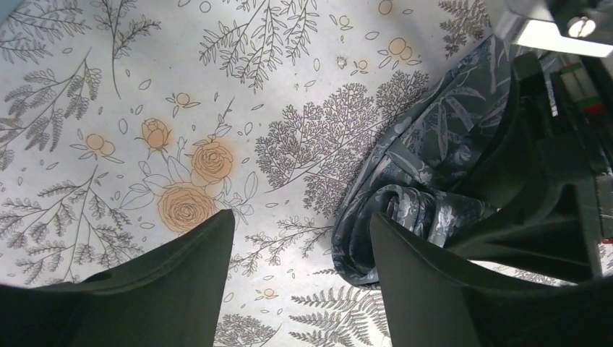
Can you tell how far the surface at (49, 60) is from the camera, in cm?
The depth is 18.0 cm.
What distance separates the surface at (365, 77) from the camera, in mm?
I'd say 201 mm.
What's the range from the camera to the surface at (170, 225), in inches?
Approximately 8.7 in.
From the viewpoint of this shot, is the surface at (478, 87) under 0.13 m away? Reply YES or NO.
NO
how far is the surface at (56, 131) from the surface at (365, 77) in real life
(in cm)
Looks like 19.9 cm.
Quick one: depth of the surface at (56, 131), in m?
It's roughly 0.193 m from the lens.
